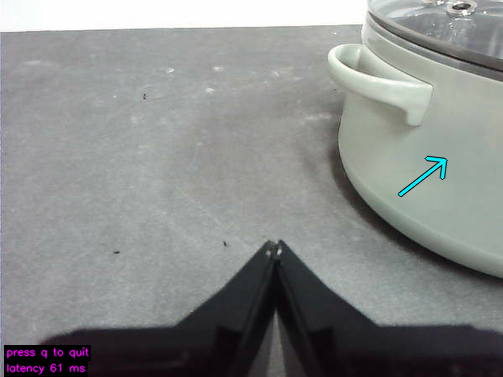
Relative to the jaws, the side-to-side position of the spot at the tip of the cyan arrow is 9.5 cm to the right.
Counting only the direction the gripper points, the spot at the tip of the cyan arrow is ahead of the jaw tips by 8.8 cm.
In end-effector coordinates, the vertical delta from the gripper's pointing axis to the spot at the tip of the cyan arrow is 0.5 cm up.
